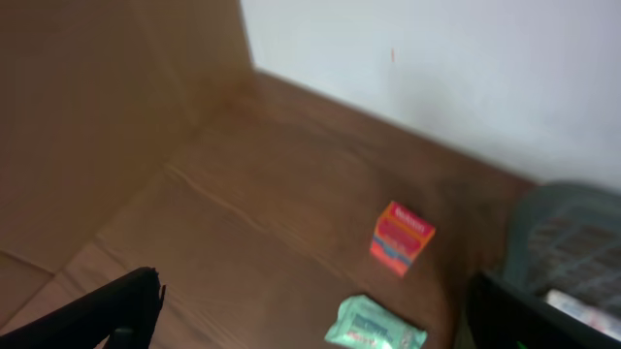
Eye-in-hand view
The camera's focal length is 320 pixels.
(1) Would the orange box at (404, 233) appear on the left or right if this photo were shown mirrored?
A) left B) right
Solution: A
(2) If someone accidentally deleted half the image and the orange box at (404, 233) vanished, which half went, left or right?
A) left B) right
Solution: B
